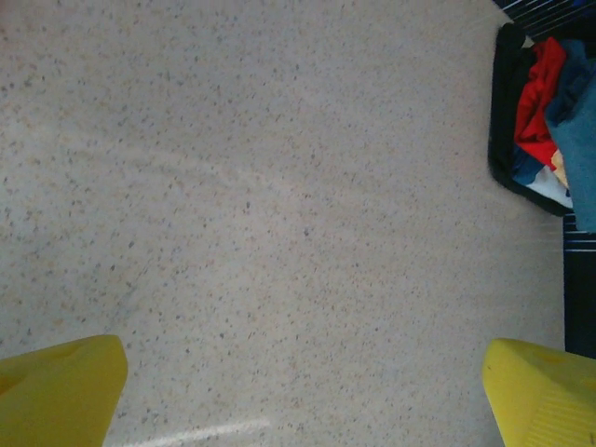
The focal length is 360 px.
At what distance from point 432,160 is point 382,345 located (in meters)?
0.237

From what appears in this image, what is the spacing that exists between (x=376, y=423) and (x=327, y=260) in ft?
0.603

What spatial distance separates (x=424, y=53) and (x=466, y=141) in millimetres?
136

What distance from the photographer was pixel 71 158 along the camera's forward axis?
226 mm

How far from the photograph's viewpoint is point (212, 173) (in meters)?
0.282

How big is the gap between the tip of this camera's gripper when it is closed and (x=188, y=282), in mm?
192

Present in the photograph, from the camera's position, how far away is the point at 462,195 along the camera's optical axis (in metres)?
0.497

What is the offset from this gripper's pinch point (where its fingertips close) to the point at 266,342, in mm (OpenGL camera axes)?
(-27, -65, -209)

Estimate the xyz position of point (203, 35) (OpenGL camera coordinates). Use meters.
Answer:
(-0.074, 0.147, -0.283)

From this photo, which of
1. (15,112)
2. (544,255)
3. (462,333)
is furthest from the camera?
(544,255)

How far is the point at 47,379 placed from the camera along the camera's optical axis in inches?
2.67

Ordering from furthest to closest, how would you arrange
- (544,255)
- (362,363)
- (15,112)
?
(544,255) → (362,363) → (15,112)

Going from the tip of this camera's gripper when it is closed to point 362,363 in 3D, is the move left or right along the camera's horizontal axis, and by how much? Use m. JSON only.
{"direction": "right", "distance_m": 0.065}

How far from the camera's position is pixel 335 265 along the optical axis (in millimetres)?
353

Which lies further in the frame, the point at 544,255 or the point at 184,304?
the point at 544,255

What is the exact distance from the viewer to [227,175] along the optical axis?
0.289 metres

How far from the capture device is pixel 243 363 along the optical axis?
0.289 metres

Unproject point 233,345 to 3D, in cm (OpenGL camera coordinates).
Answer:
(-5.1, -9.7, -28.5)

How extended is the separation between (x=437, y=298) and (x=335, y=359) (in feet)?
0.578

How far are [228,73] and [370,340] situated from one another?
0.949 feet

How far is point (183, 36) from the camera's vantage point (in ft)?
0.899

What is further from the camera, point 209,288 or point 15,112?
point 209,288

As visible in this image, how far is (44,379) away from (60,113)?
0.689 ft

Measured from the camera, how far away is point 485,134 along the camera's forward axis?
546mm

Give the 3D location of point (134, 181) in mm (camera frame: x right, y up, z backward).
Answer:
(-112, 29, -248)

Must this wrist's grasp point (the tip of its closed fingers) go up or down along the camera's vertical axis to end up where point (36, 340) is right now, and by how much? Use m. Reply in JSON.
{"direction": "down", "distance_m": 0.035}

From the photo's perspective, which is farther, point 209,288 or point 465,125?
point 465,125
